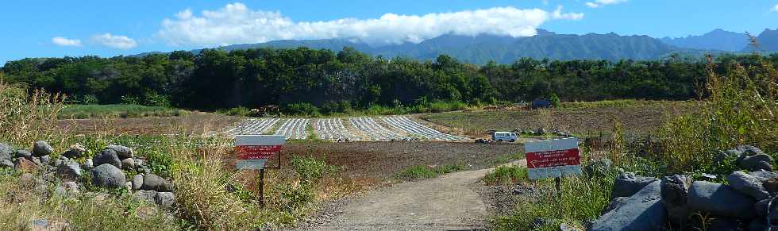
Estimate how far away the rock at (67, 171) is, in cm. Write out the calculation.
Opposite edges: (56, 170), (82, 170)
Actual size ≈ 29.9 cm
Size in the image = 82 - 56 = 26 px
Focal length ≈ 600 px
Distance from the camera = focal length · actual size / size in the image = 600 · 29.9 / 26 = 690.0 cm
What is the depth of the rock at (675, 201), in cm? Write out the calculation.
Opposite edges: (677, 174), (677, 227)
Actual size ≈ 38.8 cm
Size in the image = 227 - 174 = 53 px
Distance from the camera = focal length · actual size / size in the image = 600 · 38.8 / 53 = 439.2 cm
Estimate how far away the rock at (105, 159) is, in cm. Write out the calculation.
Opposite edges: (92, 159), (121, 161)
Actual size ≈ 36.1 cm
Size in the image = √((121 - 92)² + (161 - 159)²) = 29 px
Distance from the camera = focal length · actual size / size in the image = 600 · 36.1 / 29 = 746.9 cm
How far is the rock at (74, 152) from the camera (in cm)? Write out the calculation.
Opposite edges: (63, 153), (86, 153)
Actual size ≈ 30.1 cm
Size in the image = 86 - 63 = 23 px
Distance from the camera = focal length · actual size / size in the image = 600 · 30.1 / 23 = 785.2 cm
